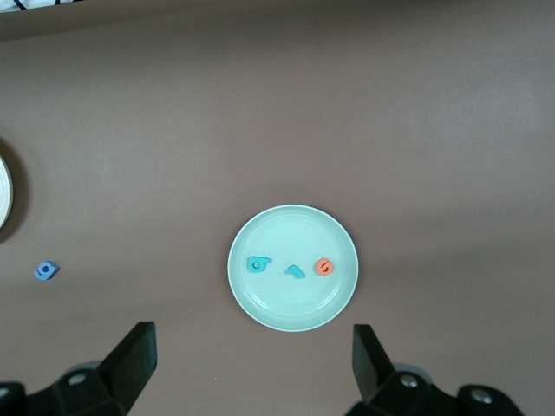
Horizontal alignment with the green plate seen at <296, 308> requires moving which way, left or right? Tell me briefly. Should be right.
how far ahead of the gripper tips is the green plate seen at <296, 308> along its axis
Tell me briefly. 36.0cm in the pointing direction.
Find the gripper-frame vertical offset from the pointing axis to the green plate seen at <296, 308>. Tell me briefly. Move 14.1cm down.
